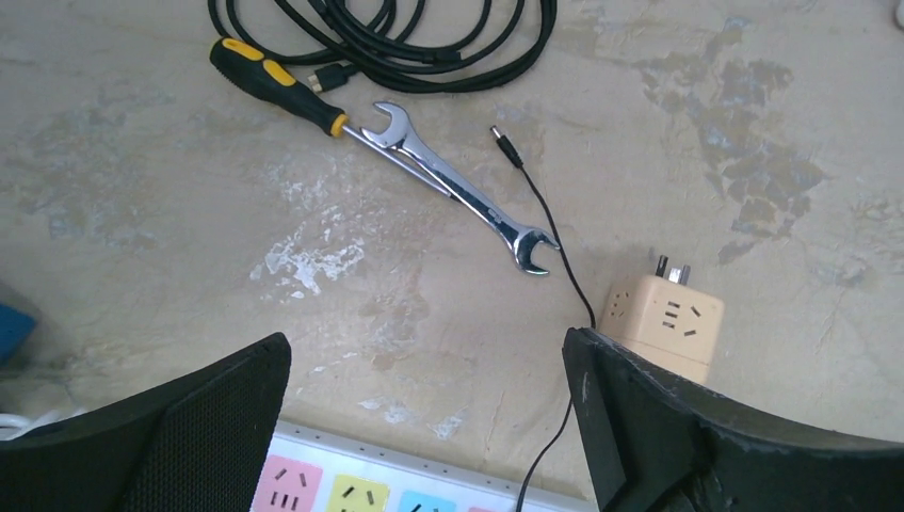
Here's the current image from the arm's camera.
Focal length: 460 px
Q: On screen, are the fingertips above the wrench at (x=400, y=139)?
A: no
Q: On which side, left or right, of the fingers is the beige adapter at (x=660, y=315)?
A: right
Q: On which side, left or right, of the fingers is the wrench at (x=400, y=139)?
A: left
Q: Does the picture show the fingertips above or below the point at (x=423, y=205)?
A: below
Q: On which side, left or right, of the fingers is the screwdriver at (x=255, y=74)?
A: left
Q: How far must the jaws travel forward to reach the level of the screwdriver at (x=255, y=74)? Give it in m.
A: 0.217 m
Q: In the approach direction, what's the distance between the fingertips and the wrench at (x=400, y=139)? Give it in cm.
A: 20.3 cm
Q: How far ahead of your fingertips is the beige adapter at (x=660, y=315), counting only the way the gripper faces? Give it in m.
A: 0.077 m
